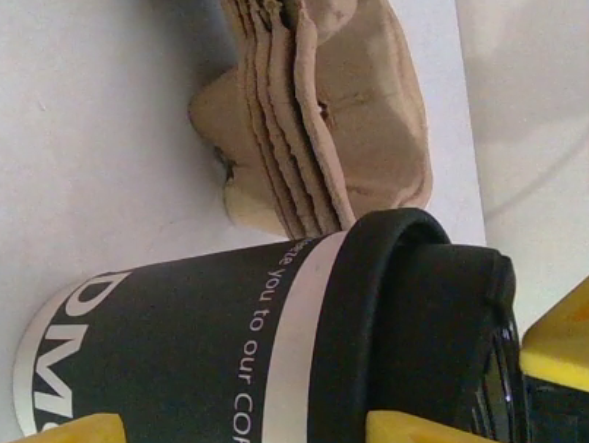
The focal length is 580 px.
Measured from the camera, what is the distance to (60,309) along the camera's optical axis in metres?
0.16

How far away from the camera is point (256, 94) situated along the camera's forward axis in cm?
19.5

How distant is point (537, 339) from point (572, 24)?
61.7cm

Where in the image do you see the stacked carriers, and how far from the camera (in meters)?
(329,81), 0.269 meters

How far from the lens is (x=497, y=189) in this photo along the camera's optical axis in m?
0.71

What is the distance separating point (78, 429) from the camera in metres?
0.08

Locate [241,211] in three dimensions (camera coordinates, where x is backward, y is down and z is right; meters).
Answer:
(-0.246, -0.004, -0.023)

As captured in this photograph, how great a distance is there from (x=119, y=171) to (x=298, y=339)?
0.12 m

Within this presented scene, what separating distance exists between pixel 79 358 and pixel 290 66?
0.11m

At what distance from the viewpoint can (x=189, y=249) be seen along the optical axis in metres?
0.23

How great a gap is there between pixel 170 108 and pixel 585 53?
570 millimetres

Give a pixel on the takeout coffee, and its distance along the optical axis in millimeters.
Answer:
(187, 389), 116 millimeters

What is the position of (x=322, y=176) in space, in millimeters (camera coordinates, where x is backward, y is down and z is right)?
(-200, -16, 9)

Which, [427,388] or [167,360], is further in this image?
[167,360]

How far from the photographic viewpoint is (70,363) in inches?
5.59

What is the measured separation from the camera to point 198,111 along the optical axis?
0.756 ft

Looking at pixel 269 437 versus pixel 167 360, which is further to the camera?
pixel 167 360

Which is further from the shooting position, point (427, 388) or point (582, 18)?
point (582, 18)

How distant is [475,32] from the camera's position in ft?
2.27
